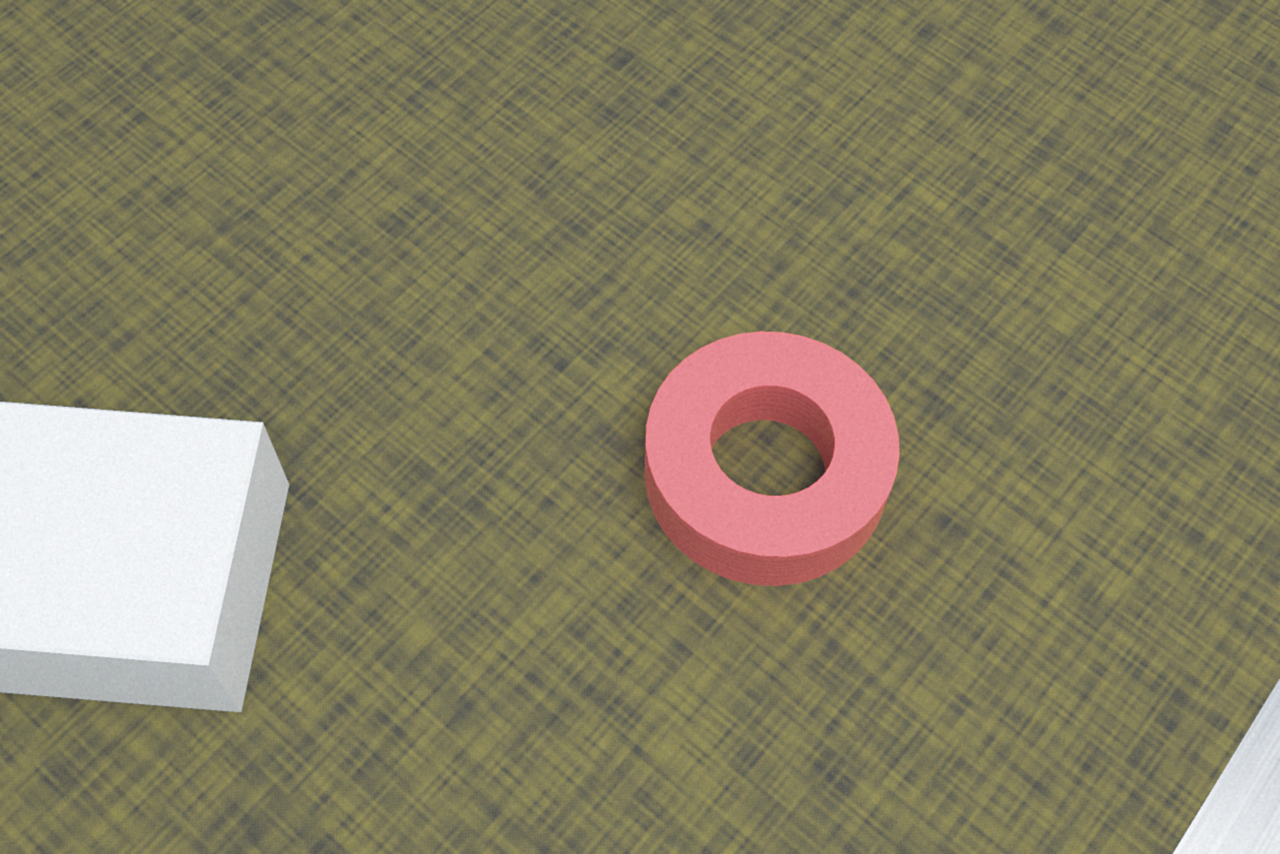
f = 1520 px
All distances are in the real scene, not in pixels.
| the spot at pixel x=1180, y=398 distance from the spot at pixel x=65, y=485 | 29 cm |
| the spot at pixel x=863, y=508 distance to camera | 38 cm |
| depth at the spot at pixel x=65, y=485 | 36 cm |
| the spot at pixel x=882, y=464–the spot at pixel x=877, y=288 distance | 7 cm |
